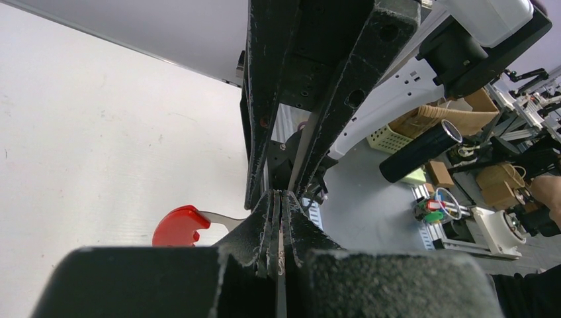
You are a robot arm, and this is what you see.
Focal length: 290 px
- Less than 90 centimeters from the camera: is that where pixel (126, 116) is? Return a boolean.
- true
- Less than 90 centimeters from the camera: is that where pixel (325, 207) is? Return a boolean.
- true
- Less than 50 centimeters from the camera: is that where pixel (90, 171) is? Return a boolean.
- true
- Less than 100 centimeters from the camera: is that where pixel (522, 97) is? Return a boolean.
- false
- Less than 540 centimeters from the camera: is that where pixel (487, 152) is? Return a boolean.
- true
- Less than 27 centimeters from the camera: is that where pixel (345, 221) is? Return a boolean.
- false
